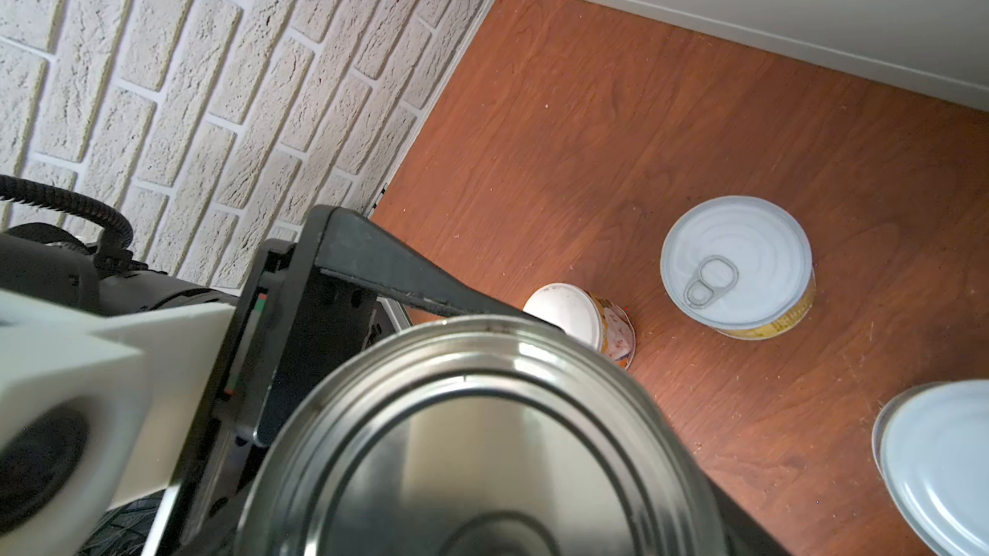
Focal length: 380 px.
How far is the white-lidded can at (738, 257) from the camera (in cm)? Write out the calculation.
Physical span ≈ 7.8 cm
Edge pixels: (738, 196), (738, 338)
Span in the image = 338 - 196 = 142 px
Distance = focal length × physical span / span in the image = 380 × 7.8 / 142 = 20.9 cm
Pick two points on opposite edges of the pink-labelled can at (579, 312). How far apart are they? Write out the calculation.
Physical span ≈ 8.7 cm
Edge pixels: (538, 289), (634, 345)
Span in the image = √((634 - 538)² + (345 - 289)²) = 111 px
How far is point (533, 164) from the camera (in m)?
0.426
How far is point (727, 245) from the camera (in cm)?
22.9
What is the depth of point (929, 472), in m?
0.160
